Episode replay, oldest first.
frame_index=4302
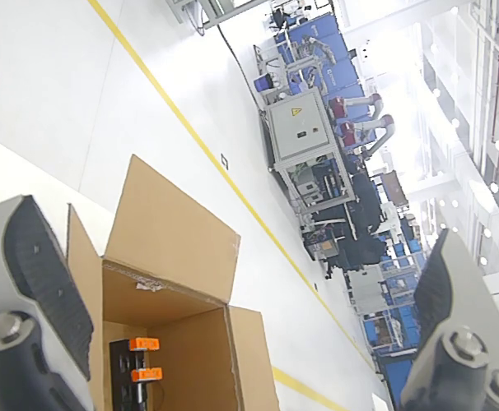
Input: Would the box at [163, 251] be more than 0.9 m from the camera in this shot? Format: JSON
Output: {"result": false}
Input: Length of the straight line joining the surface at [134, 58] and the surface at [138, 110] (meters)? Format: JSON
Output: {"result_m": 0.4}
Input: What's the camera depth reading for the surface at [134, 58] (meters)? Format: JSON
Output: {"result_m": 2.4}
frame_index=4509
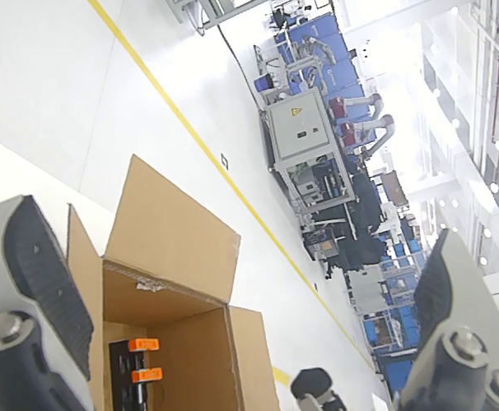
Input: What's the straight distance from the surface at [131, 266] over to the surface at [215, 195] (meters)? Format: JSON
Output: {"result_m": 2.6}
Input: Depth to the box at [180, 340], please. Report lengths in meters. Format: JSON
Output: {"result_m": 0.6}
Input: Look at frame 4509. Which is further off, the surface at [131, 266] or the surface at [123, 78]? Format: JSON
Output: {"result": "surface at [123, 78]"}
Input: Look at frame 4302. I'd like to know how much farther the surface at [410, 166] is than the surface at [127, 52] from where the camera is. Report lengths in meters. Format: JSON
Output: {"result_m": 4.7}
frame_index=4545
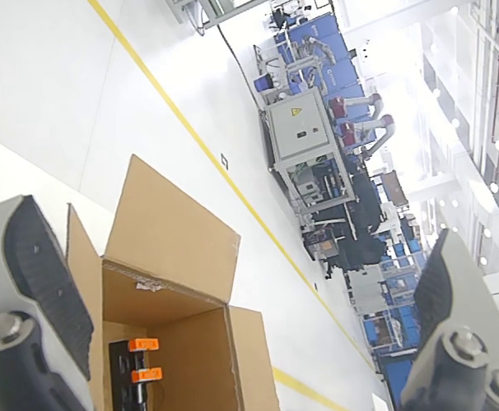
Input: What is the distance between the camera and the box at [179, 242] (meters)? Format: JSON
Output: {"result_m": 0.5}
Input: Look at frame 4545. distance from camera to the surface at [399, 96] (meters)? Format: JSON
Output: {"result_m": 6.9}
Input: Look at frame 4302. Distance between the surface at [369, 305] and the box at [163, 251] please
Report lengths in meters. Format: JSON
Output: {"result_m": 6.9}
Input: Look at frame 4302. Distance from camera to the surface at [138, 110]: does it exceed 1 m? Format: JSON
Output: {"result": true}
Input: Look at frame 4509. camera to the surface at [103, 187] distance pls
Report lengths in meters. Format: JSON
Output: {"result_m": 1.7}
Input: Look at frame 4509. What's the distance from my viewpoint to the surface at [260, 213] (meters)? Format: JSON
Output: {"result_m": 3.9}
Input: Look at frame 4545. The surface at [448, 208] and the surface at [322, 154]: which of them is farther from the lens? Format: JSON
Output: {"result": "surface at [448, 208]"}
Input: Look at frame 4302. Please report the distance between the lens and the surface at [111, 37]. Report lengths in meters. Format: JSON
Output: {"result_m": 2.2}
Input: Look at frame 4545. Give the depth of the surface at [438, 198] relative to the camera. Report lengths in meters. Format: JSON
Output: {"result_m": 7.0}
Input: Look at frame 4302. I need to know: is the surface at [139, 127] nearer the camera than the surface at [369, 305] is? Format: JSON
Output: {"result": true}
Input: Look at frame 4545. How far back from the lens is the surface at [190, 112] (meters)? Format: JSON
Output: {"result_m": 3.0}
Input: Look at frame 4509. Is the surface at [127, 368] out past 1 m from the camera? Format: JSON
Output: {"result": false}
